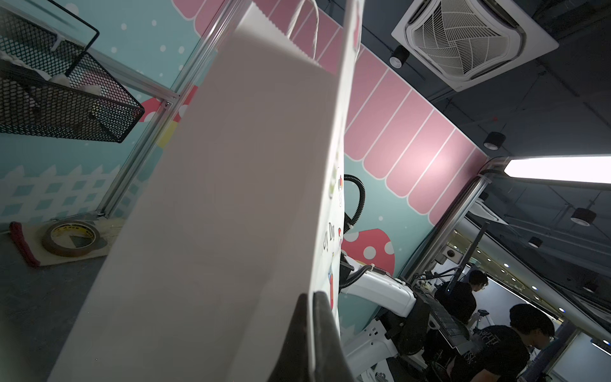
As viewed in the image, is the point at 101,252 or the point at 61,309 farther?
the point at 101,252

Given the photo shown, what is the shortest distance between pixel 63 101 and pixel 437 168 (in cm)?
91.0

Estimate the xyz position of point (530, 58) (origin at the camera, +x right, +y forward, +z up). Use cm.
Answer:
(154.9, 147.9, 82.9)

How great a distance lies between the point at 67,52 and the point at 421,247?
102.1 centimetres

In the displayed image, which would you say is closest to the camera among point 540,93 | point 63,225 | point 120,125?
point 120,125

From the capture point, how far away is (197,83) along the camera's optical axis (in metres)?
0.714

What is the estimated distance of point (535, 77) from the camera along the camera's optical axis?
7.174ft

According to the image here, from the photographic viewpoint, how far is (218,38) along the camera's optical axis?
69.0 cm

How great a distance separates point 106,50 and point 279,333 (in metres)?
0.657

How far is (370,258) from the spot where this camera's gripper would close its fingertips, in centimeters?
74.0

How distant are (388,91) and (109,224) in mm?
971

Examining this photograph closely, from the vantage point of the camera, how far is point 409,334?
452 mm

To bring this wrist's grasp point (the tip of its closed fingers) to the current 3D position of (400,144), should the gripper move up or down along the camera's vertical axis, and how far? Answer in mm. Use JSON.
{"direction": "up", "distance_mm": 183}

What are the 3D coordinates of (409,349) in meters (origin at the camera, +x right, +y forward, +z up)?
(0.216, 0.456, -0.329)

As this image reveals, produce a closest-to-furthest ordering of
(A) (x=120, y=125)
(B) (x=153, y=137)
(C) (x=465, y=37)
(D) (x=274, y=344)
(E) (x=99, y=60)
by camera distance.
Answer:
(D) (x=274, y=344) < (A) (x=120, y=125) < (E) (x=99, y=60) < (B) (x=153, y=137) < (C) (x=465, y=37)

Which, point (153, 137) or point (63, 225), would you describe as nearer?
point (63, 225)

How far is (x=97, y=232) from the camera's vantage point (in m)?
0.577

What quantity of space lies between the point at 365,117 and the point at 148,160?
754 millimetres

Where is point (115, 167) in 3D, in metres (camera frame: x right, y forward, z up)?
(-0.610, 0.673, 0.052)

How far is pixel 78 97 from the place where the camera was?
293 mm

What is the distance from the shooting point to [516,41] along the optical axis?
1.431 metres

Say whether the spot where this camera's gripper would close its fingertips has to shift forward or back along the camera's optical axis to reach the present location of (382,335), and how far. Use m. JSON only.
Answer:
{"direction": "forward", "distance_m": 0.381}

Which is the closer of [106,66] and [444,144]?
[106,66]

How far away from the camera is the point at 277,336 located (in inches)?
3.24

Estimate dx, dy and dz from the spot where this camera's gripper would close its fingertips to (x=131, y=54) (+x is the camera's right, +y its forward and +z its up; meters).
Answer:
(-0.428, 0.418, 0.346)

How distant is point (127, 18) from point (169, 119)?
294 mm

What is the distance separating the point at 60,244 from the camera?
511 mm
